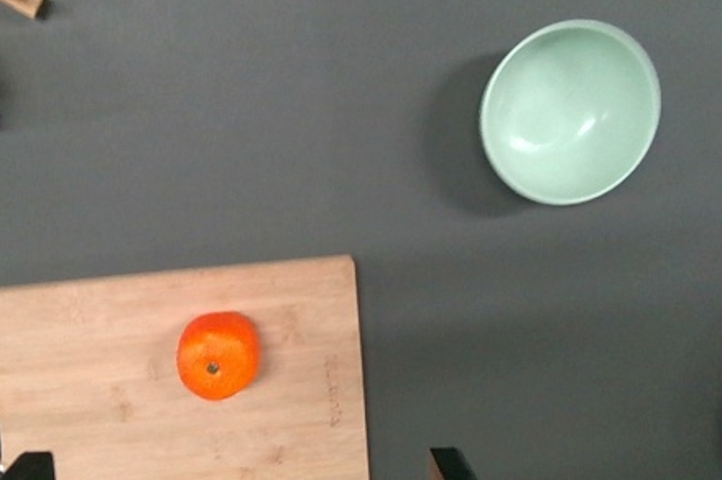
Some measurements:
- How far would I have to move to get from the wooden board at (76, 354) to the orange at (219, 349) in a straight line? Report lengths in m.
- 0.144 m
- What's the camera depth reading for the orange? Report lengths in m.
- 0.496 m
- Give your best guess for how wide the orange is. Report lengths in m.
- 0.065 m
- Checking: how far is the wooden board at (76, 354) from my camera right now? Report lengths in m.
- 0.554 m
